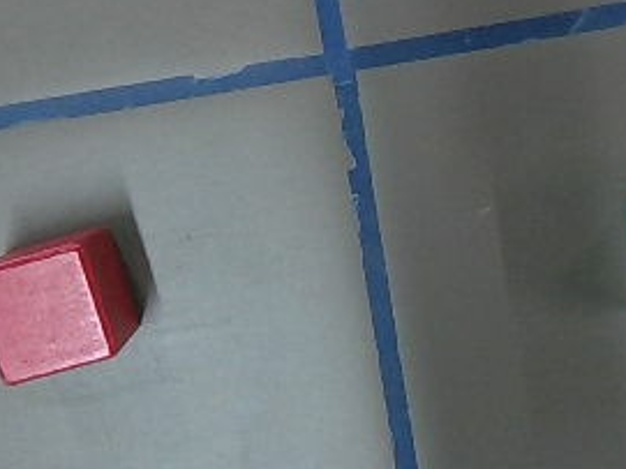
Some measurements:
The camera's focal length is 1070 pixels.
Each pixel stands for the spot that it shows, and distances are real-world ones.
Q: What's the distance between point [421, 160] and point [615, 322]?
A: 113 mm
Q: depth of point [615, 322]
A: 474 mm
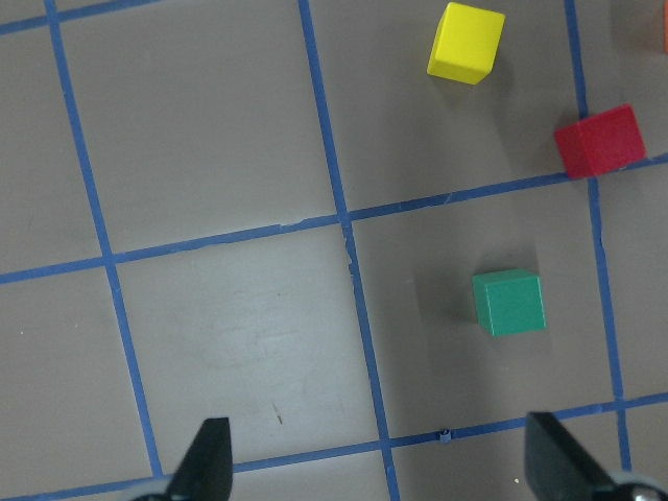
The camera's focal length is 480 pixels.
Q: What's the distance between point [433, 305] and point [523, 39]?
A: 267 mm
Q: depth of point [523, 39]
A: 454 mm
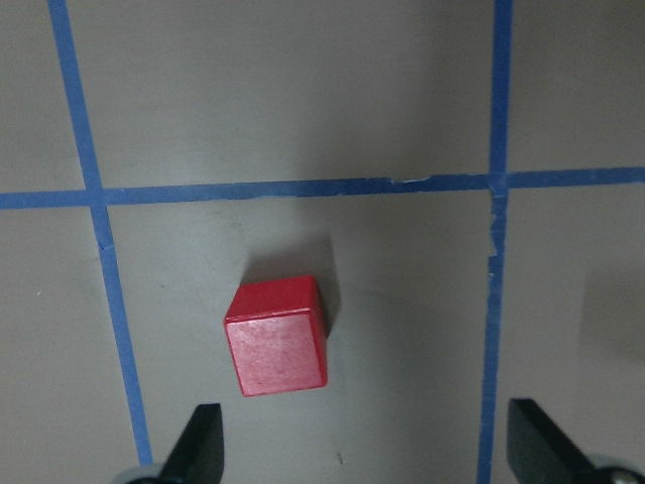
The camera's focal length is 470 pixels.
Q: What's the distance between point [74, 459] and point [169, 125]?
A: 249 mm
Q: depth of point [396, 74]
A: 258 mm
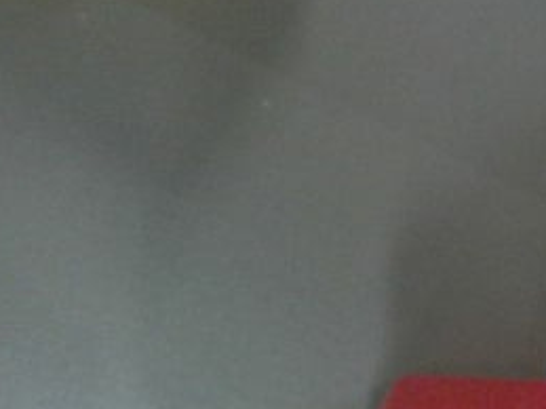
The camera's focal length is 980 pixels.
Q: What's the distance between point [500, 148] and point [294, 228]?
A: 39 mm
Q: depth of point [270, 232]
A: 178 mm
